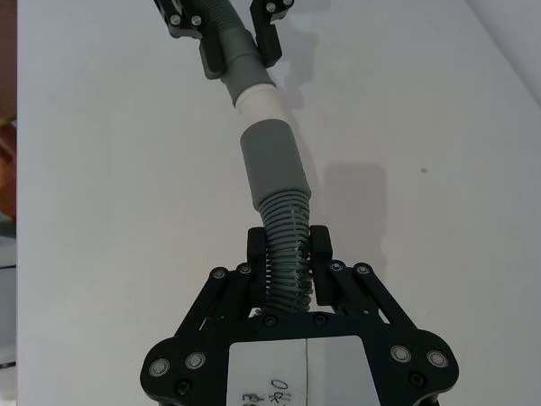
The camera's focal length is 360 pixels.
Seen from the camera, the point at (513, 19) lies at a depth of 35.2 cm.
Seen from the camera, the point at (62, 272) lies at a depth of 25.3 cm.
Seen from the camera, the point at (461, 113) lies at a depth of 31.6 cm.
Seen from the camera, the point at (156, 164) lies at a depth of 29.6 cm.
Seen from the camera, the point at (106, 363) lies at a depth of 22.8 cm.
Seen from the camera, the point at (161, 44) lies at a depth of 34.6 cm.
